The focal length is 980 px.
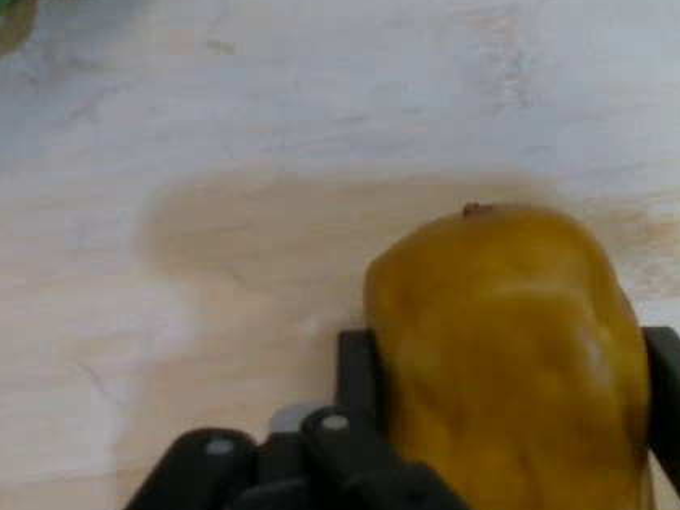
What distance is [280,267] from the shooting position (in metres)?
0.219

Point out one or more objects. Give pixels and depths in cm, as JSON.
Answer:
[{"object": "yellow-orange pepper-like vegetable", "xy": [514, 366], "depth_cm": 15.6}]

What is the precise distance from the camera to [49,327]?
225 mm

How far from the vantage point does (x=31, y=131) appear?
22.3 cm

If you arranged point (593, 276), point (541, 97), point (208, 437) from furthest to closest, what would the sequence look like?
1. point (541, 97)
2. point (593, 276)
3. point (208, 437)

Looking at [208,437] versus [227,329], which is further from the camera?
[227,329]

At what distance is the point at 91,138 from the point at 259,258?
0.047 metres

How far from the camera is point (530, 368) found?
15.5cm

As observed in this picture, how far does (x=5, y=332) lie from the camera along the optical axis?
22.6 centimetres

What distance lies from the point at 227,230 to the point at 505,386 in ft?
0.281

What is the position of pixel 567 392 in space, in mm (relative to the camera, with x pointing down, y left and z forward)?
(21, -35, 154)

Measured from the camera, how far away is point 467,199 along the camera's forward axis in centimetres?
21.4

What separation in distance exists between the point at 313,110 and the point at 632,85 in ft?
0.225

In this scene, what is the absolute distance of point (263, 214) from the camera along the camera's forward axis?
8.60 inches

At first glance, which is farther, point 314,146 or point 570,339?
point 314,146

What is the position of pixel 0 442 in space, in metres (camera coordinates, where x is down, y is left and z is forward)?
(0.043, 0.078, 0.228)

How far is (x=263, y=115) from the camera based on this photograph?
8.53 inches
